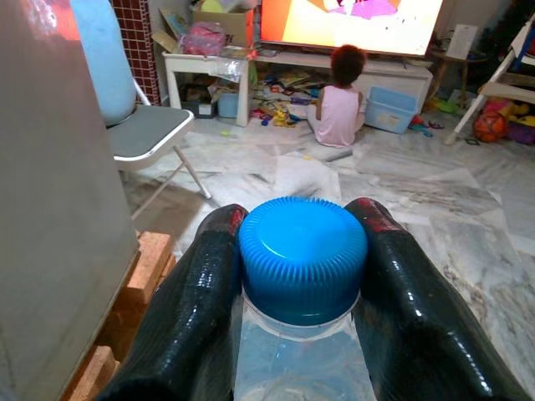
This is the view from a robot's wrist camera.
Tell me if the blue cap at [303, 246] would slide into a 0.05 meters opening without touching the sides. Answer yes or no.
Yes
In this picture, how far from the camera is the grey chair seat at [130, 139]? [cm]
104.1 centimeters
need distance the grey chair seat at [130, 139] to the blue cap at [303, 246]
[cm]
107.4 centimeters
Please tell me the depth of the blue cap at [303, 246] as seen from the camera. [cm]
7.1 centimeters
